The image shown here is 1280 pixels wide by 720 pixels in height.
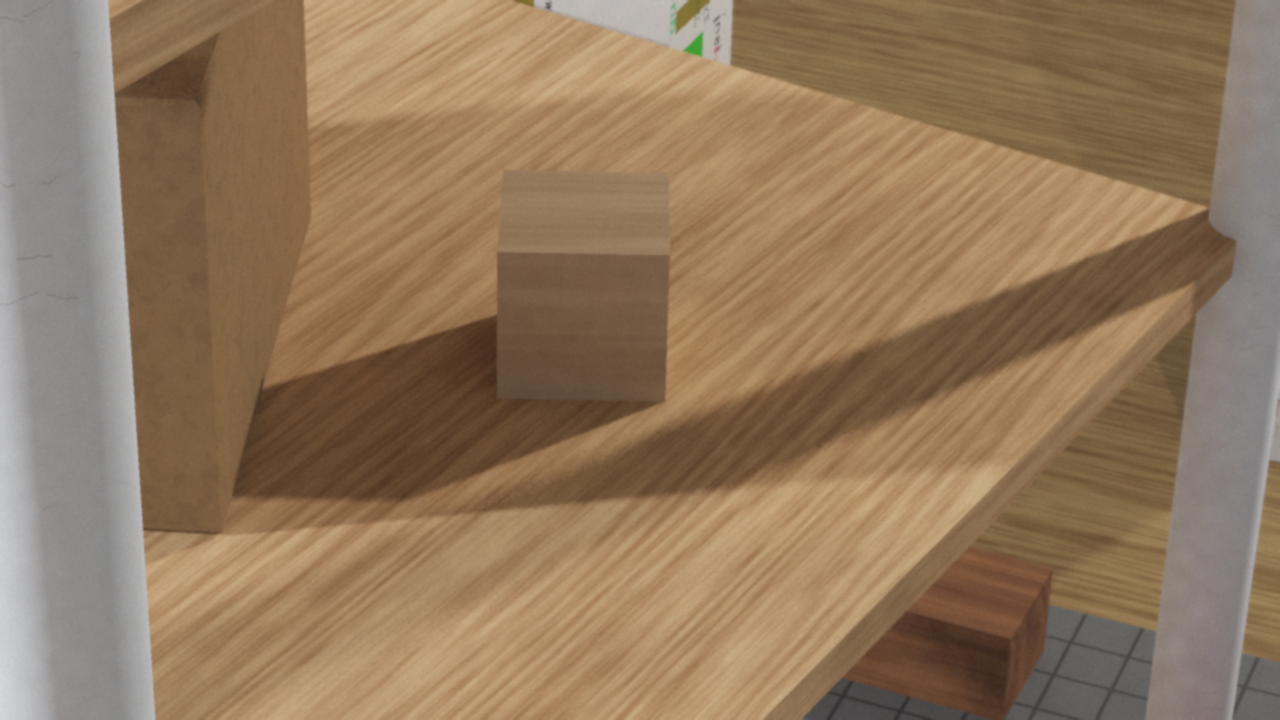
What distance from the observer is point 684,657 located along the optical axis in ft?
1.750

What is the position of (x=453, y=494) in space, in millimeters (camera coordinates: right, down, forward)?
(-31, 23, 571)

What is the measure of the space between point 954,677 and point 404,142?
222 mm

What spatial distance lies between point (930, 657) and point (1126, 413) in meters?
1.839

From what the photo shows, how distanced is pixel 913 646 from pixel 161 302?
1.069 ft

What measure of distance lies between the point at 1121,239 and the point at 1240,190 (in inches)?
0.96

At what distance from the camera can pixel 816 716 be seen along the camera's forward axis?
819 millimetres

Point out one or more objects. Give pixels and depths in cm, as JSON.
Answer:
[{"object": "cube", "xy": [583, 285], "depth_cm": 58.5}]

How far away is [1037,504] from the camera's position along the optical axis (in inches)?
99.21

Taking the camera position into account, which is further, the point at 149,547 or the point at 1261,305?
the point at 1261,305

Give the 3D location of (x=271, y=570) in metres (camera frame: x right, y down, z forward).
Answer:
(-0.060, 0.034, 0.551)

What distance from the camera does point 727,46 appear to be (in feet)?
2.655

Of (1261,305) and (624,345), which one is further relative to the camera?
(1261,305)

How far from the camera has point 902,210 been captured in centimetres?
65.9

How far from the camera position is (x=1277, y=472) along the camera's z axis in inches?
100.96

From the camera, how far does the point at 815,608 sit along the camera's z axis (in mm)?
545

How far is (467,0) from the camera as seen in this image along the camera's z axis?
28.93 inches

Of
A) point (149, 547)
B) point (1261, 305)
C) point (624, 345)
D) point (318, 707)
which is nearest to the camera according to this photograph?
point (318, 707)
